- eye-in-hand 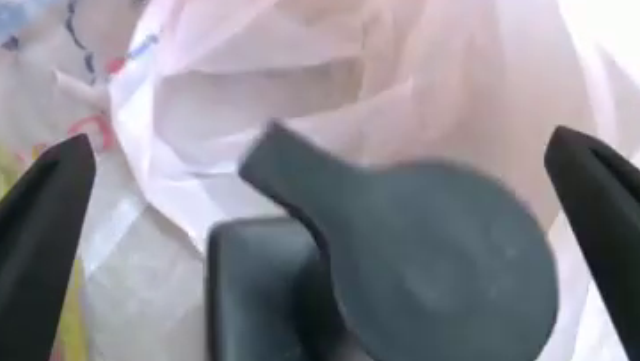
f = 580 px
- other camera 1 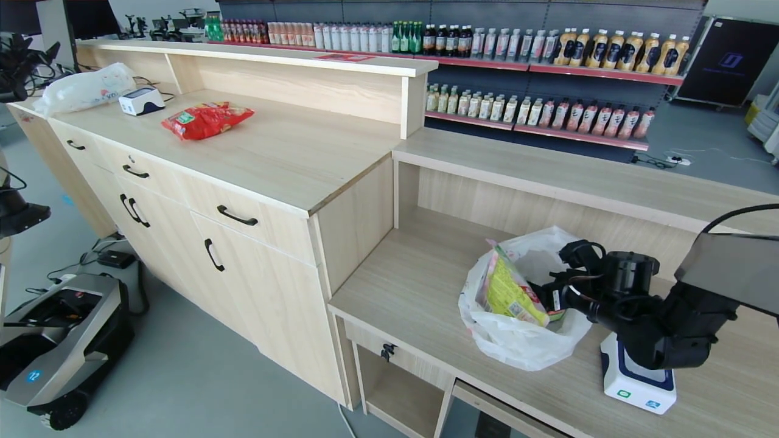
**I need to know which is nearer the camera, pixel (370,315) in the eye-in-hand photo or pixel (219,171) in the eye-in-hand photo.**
Pixel (370,315) in the eye-in-hand photo.

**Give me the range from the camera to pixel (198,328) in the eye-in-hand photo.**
7.6 inches.

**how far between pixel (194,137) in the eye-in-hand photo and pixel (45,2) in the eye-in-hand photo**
3.0 inches.

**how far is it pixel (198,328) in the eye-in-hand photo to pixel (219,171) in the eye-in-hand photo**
2.1 inches.

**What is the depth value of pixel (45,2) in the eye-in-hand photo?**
8.1 inches.

